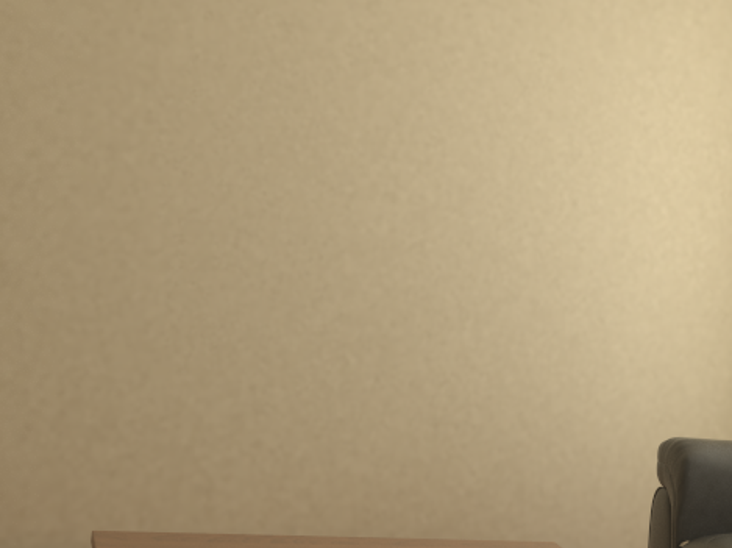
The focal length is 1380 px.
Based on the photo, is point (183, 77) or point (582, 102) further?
point (582, 102)

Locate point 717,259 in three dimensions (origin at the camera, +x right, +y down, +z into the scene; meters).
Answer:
(1.29, -0.05, 5.02)

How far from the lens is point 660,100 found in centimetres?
491

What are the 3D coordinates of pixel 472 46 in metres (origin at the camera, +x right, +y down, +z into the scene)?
(0.36, -0.78, 4.72)

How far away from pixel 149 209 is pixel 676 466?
1.85 metres

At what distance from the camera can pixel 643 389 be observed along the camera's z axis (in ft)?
16.4

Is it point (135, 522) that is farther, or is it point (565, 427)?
point (565, 427)

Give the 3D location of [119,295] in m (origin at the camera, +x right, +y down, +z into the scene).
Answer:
(-0.78, 0.06, 4.51)

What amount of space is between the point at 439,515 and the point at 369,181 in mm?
1179

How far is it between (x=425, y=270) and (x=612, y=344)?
0.75m

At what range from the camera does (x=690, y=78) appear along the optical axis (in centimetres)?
492

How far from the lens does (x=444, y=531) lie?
4853 millimetres

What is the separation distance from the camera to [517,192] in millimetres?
4807

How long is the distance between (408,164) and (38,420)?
1438 millimetres

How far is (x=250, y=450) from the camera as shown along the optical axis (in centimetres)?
466

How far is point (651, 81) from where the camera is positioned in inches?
192

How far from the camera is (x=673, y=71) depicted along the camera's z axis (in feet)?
16.1

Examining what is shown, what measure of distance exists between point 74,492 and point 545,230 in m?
1.78

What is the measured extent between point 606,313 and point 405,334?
748 millimetres

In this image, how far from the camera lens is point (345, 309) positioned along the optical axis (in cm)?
470
